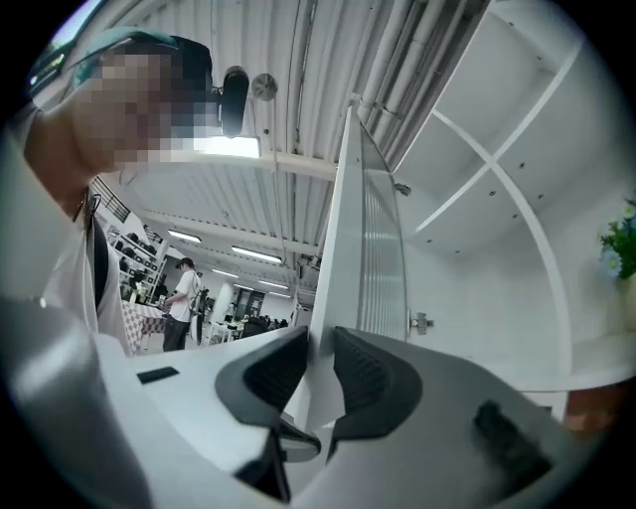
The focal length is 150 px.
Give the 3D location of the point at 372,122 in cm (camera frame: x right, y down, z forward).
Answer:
(44.3, -111.0, 99.7)

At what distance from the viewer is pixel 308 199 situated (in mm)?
2135

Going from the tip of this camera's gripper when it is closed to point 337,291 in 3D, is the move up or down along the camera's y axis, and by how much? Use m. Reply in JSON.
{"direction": "up", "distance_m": 0.021}

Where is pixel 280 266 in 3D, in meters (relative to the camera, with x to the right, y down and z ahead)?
(-1.103, 0.386, 4.110)

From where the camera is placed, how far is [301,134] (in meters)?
1.313

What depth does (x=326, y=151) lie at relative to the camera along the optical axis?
144.0 centimetres

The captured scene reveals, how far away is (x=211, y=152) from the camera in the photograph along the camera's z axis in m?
1.114

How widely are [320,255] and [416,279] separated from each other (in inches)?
96.92

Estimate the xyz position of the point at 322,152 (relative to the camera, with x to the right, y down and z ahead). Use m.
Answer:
(0.026, -1.102, 1.461)

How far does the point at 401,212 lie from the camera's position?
0.429 metres

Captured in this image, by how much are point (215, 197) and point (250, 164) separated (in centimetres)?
148.7

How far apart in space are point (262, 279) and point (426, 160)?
13.988 feet

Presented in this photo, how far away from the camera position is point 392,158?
41.01 inches

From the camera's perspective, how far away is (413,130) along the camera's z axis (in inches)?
32.48

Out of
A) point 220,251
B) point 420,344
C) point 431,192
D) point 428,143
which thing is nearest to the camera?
point 420,344

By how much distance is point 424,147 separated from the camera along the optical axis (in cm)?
39.2

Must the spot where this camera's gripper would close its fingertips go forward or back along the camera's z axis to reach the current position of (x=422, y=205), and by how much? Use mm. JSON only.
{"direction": "forward", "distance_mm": 370}

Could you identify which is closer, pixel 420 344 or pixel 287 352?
pixel 287 352

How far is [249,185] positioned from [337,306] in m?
2.419

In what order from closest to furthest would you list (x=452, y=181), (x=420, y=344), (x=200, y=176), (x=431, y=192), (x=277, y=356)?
1. (x=277, y=356)
2. (x=420, y=344)
3. (x=452, y=181)
4. (x=431, y=192)
5. (x=200, y=176)

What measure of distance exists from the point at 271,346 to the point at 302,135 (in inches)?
70.59

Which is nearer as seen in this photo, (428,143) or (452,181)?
(428,143)

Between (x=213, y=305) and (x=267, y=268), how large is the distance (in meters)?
1.885

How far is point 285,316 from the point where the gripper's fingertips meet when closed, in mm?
4467

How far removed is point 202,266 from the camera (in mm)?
3881

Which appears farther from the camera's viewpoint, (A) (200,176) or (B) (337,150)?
(A) (200,176)

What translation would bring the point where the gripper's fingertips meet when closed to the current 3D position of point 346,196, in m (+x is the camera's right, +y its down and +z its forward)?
(0.034, -0.112, 0.043)
